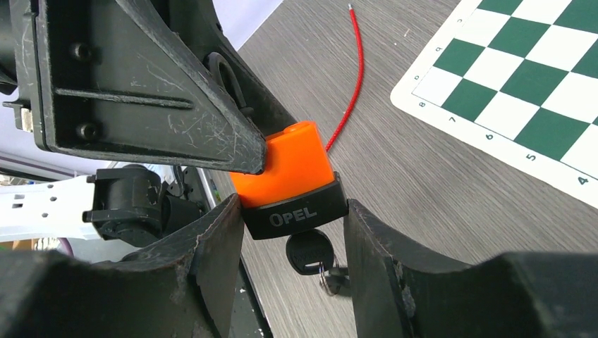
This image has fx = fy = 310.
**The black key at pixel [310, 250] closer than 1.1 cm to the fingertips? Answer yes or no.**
No

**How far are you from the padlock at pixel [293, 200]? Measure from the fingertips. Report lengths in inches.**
0.9 in

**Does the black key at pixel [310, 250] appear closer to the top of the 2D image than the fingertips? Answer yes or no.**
No

